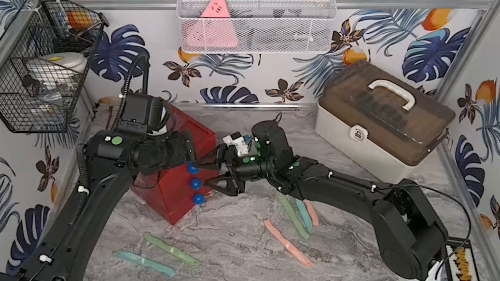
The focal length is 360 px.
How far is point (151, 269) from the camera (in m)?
0.887
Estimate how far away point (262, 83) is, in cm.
121.5
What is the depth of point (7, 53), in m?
0.792
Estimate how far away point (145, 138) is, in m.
0.596
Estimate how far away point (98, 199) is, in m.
0.485
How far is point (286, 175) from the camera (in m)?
0.710
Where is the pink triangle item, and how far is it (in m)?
(215, 33), 0.894 m
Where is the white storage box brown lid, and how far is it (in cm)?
(365, 105), 94.6 cm
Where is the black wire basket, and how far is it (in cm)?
(34, 80), 83.8 cm
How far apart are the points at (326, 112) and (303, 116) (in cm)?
17.4
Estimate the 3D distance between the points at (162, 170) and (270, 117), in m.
0.584
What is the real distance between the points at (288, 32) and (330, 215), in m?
0.511
